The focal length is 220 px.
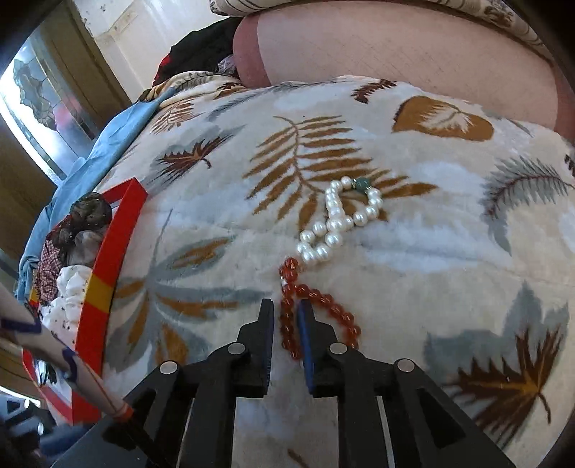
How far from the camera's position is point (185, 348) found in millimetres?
123

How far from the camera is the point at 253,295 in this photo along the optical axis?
13.3cm

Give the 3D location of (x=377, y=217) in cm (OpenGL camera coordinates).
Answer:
(6.1, 2.0, -13.4)

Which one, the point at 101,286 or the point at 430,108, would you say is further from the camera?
the point at 430,108

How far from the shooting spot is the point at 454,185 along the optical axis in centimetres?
12.8

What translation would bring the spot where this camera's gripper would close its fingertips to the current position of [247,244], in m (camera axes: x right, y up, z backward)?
(-0.026, 0.039, -0.022)

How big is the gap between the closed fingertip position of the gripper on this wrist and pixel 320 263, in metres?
0.035

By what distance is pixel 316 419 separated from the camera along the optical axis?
0.088 meters

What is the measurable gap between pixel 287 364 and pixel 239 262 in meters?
0.073

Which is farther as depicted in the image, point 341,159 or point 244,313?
point 341,159

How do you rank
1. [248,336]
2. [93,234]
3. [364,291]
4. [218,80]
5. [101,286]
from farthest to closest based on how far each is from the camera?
[218,80] > [93,234] > [101,286] > [364,291] > [248,336]

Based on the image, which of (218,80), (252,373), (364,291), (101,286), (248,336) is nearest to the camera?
(252,373)

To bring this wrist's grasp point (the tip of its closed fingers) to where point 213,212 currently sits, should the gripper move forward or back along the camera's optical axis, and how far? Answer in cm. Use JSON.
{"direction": "forward", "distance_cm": 4.4}

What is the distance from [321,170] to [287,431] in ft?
0.595

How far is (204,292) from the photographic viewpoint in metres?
0.141

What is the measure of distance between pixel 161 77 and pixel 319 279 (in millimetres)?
840

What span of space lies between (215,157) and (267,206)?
0.105 meters

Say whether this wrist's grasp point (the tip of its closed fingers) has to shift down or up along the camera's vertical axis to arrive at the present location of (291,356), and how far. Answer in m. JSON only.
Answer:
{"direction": "down", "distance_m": 0.022}

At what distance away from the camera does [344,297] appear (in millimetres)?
117

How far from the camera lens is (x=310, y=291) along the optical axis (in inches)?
4.87

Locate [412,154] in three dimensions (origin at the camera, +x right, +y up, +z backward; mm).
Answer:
(109, 79, -152)

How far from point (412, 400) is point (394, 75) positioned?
1.417 feet

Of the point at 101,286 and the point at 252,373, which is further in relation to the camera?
the point at 101,286

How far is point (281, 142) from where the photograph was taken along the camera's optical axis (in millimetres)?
204

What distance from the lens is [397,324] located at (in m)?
0.101

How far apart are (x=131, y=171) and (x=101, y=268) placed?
214 millimetres

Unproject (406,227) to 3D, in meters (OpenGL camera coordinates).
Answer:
(0.079, 0.013, -0.125)
